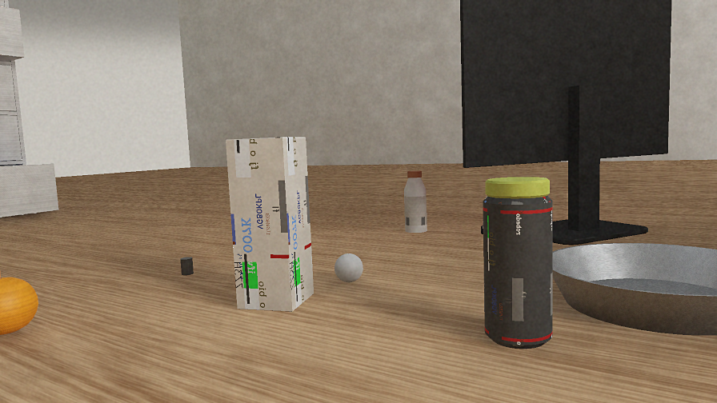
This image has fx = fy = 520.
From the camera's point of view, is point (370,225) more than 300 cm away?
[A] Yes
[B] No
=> [B]
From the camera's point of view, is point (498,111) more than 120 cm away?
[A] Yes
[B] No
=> [B]
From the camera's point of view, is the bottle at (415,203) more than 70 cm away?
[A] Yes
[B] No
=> [A]
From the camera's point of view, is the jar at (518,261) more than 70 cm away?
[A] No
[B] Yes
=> [A]
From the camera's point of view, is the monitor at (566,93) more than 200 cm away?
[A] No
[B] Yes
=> [A]
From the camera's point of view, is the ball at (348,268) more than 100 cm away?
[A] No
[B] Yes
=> [A]
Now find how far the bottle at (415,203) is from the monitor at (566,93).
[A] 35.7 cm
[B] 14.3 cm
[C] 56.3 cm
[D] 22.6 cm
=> [A]
